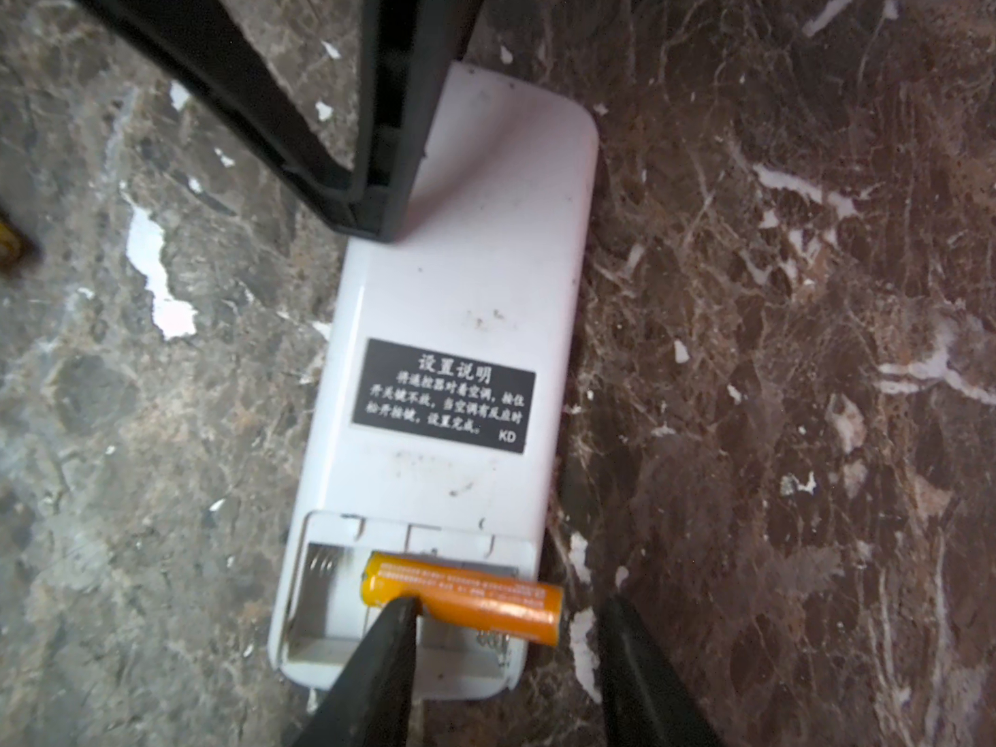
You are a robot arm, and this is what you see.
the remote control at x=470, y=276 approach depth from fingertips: 0.039 m.
